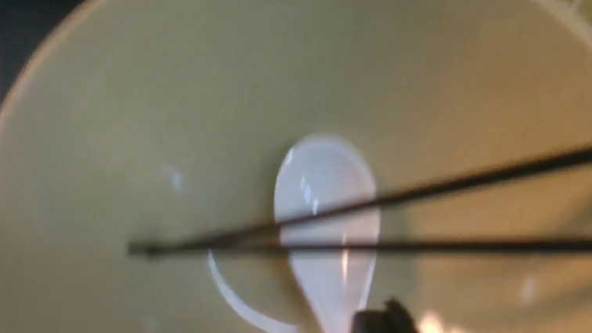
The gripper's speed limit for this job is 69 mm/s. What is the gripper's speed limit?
69 mm/s
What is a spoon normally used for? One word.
Eating
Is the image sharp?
No, the image is blurry and softly focused.
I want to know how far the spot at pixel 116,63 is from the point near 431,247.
12.9 centimeters
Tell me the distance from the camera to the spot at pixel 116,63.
23.9 centimeters
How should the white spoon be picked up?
Gently, by its handle
